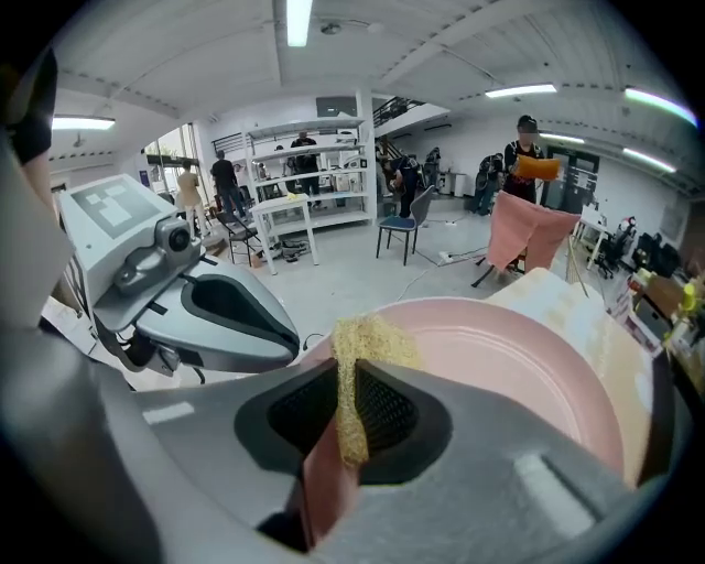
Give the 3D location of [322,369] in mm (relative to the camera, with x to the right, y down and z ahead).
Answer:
(-16, 56, 92)

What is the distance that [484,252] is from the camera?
1.85 m

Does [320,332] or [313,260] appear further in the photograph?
[313,260]

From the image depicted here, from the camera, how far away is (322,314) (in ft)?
4.27

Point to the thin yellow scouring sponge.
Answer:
[358,346]

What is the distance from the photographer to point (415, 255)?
192.5cm

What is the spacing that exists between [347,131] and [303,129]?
77.6 cm

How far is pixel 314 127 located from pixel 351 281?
271.0 centimetres

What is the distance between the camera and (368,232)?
8.731 ft

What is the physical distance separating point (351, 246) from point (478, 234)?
7.228 feet

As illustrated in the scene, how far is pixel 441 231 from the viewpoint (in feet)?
8.19

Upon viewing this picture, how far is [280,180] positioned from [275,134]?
992mm

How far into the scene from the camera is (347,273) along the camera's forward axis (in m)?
1.74

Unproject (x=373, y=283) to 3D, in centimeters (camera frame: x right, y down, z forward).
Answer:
(24.0, 6.3, 155.6)

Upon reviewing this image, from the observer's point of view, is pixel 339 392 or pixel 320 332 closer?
pixel 339 392

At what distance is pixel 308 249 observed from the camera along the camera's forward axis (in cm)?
229.8

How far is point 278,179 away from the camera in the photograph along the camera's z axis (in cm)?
222.7

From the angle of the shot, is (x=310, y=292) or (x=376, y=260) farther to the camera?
(x=376, y=260)
